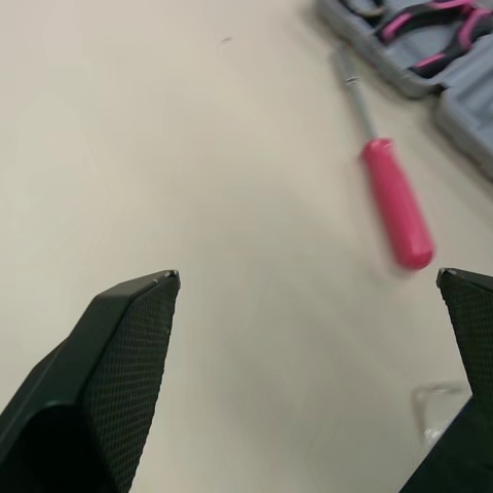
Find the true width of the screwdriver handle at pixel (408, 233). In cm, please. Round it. I'd estimate 2cm.
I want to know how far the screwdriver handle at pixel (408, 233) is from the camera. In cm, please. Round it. 23cm, roughly.
